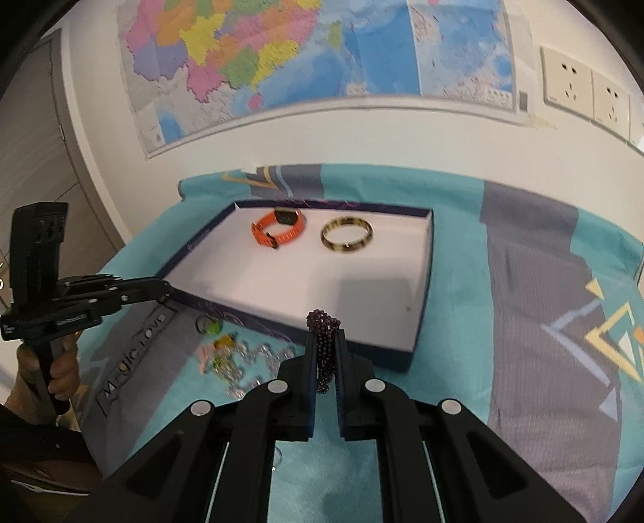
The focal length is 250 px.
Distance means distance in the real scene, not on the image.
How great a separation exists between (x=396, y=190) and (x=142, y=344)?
0.399m

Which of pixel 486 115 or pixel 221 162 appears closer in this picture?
pixel 486 115

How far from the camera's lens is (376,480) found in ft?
0.371

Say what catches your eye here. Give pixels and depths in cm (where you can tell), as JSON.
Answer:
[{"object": "shallow navy box", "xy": [382, 308], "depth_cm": 21.2}, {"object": "orange watch", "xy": [279, 232]}, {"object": "clear crystal bracelet", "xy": [258, 362]}, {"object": "map", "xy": [302, 52]}, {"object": "dark purple bead bracelet", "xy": [324, 346]}, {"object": "tortoiseshell bangle", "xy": [347, 234]}]

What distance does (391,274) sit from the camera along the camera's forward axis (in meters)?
0.239

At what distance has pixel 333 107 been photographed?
1.021 feet

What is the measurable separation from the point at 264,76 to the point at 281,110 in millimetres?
74

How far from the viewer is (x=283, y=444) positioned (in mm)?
141

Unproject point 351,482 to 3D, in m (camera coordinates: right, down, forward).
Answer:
(0.018, 0.128, 0.115)

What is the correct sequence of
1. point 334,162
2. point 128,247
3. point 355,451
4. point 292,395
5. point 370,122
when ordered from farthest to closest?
point 128,247, point 334,162, point 370,122, point 355,451, point 292,395

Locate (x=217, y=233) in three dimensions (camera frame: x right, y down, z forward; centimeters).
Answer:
(-15.6, -6.6, 33.9)

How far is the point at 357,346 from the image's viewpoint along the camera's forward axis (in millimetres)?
161

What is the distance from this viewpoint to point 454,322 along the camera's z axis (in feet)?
0.612

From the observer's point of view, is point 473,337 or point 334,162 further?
point 334,162

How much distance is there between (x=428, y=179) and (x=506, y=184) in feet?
0.400

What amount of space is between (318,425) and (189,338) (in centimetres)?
15.8

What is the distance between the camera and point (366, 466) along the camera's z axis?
4.79 inches

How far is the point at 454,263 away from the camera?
23.4cm
